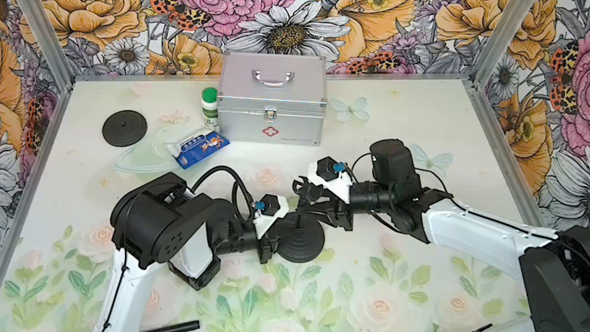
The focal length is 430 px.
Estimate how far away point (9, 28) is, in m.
1.00
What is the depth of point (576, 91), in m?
0.91
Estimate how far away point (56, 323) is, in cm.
82.3
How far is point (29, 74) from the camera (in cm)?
109.3
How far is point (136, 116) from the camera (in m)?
1.13
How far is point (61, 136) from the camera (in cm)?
111.6
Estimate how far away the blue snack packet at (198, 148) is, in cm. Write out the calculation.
Physical span ≈ 13.2 cm
Endpoints: (173, 160), (223, 135)
Span in the image = sqrt((223 - 173)^2 + (160 - 135)^2) = 56 px
Depth = focal length * physical span / span in the image = 430 * 13.2 / 56 = 101.4 cm
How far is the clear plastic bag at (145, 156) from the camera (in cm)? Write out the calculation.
Physical span ≈ 14.5 cm
Endpoints: (117, 156), (173, 156)
Span in the image = 173 - 117 = 56 px
Depth = focal length * physical span / span in the image = 430 * 14.5 / 56 = 111.3 cm
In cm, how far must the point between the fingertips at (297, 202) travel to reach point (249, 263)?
18.1
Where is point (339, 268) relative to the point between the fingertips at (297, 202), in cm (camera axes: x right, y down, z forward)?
9.1, 14.7, 5.7
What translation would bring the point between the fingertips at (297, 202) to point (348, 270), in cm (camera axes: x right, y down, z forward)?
10.7, 15.0, 5.2
